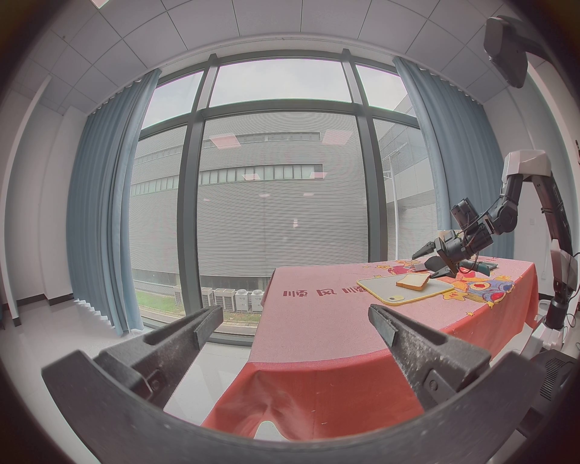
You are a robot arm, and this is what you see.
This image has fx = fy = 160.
[INFO] pixel (317, 182) distance from viewpoint (mm): 1160
[INFO] pixel (276, 291) distance from viewpoint (mm): 428
[INFO] farther target (pixel (266, 282), pixel (281, 377)): pixel (266, 282)
[INFO] pixel (383, 210) distance from viewpoint (mm): 1016
[INFO] pixel (276, 291) distance from pixel (281, 377) (mm): 279
